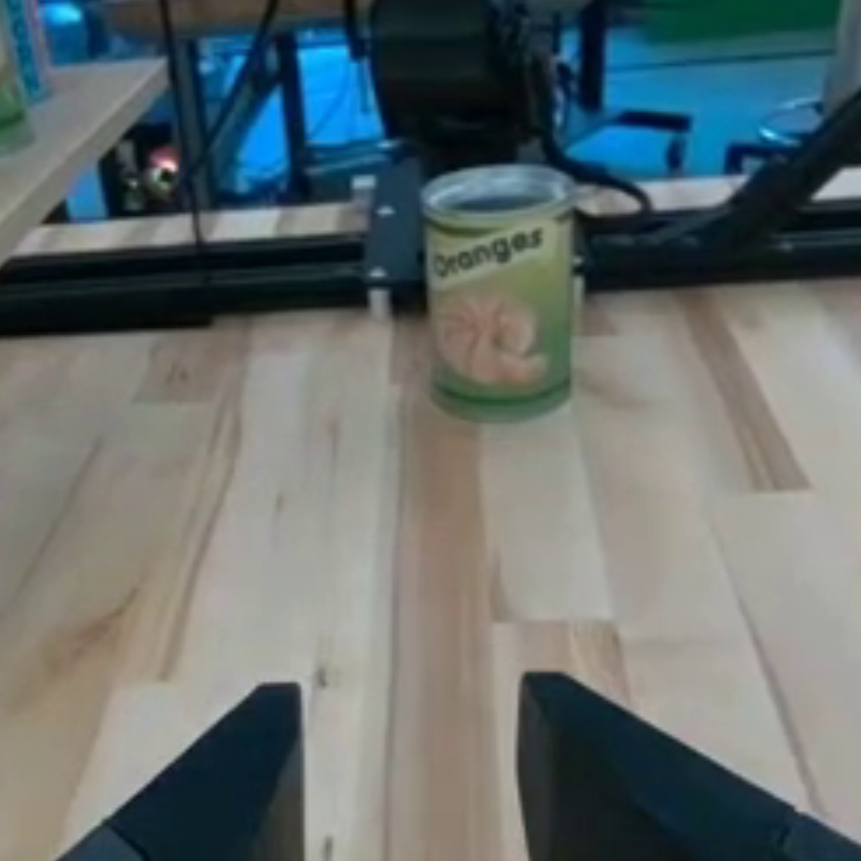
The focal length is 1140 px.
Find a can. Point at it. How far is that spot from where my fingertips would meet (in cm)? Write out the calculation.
Where the fingertips would meet: at (407, 727), depth ≈ 11.0 cm
Can: at (495, 208), depth ≈ 48.7 cm
Forward = object depth - fingertip depth = 48.7 - 11.0 = 37.7 cm
Right of the fingertips ≈ 7.3 cm
Down from the fingertips ≈ -15.7 cm
Total distance = √(forward² + right² + down²) = √(37.7² + 7.3² + (-15.7)²) = 41.5 cm
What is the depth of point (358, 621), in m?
0.414
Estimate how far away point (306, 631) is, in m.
0.411
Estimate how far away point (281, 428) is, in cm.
54.0
